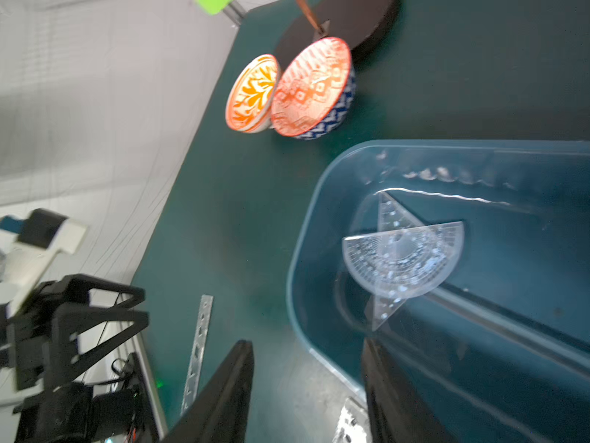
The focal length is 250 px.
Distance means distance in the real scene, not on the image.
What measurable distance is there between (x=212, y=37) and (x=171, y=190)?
1.179ft

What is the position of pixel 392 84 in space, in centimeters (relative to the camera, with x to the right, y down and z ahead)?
(11.5, -15.0, 28.9)

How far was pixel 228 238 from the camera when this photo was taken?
1.350ft

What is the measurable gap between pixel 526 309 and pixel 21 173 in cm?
76.7

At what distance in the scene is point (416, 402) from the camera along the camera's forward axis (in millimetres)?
66

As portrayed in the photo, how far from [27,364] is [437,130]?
420 millimetres

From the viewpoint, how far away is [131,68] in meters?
0.520

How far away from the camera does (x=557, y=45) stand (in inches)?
7.82

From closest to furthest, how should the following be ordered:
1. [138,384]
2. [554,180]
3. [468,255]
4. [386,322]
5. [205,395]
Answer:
[205,395] → [554,180] → [468,255] → [386,322] → [138,384]

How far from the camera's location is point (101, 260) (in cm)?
61.4

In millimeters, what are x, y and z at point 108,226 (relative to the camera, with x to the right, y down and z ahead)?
(-444, 10, 593)

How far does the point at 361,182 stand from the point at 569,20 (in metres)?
0.202

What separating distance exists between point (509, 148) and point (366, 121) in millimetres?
173

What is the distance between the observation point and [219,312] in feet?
1.226

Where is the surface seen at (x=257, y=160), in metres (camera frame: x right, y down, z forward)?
(-0.062, -0.097, 0.421)

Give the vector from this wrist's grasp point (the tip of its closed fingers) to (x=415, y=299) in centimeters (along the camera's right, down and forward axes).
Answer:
(9.9, 1.3, 12.0)

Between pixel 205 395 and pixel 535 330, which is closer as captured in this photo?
pixel 205 395

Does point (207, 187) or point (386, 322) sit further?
point (207, 187)

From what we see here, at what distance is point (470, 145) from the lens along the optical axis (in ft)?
0.525

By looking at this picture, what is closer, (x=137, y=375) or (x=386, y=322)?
(x=386, y=322)

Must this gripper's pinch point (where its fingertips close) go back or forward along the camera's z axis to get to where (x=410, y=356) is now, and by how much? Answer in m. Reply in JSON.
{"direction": "forward", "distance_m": 0.112}

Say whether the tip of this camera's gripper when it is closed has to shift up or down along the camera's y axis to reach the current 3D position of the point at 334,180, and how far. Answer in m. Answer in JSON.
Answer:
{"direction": "up", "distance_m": 0.086}

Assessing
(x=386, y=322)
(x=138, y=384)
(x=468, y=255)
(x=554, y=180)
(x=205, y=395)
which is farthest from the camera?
(x=138, y=384)

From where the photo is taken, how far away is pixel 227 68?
611 mm

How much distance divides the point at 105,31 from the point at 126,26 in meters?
0.040

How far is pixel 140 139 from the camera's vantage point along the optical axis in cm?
57.2

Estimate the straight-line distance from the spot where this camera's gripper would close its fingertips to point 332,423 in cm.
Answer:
18.8
